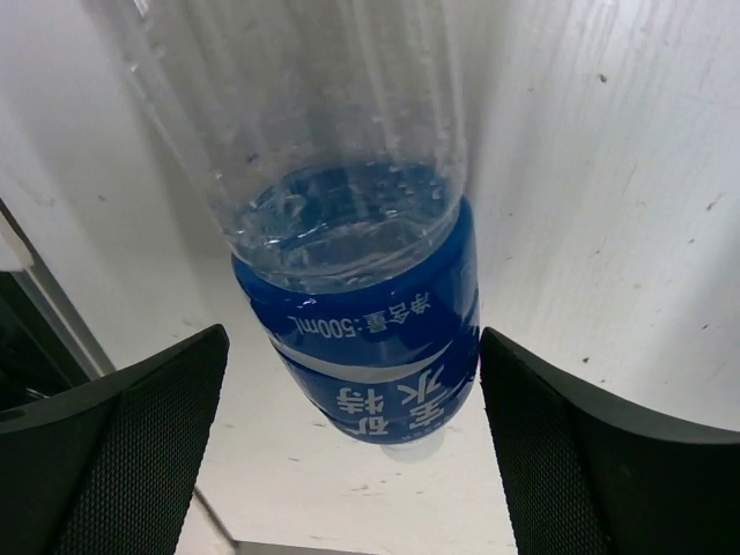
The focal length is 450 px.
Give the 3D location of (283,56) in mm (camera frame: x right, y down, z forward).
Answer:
(-24, -62, 122)

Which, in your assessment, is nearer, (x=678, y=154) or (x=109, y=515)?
(x=109, y=515)

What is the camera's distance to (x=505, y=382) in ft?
0.386

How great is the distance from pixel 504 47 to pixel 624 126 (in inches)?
1.64

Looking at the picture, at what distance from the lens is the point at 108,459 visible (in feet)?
0.270

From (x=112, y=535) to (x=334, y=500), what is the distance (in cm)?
27.2

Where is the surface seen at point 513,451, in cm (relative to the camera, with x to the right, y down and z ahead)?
(3.5, 4.1, 11.1)

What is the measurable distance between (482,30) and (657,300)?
4.66 inches

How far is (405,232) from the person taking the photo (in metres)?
0.111

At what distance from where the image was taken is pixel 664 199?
140mm

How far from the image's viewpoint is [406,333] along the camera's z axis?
0.354ft

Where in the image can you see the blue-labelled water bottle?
(361, 303)

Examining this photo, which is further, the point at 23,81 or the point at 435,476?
the point at 435,476

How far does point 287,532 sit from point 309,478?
125mm

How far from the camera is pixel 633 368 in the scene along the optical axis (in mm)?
196

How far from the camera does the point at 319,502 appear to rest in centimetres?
33.7

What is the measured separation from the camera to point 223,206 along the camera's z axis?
0.159m

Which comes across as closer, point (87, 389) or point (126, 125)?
point (87, 389)
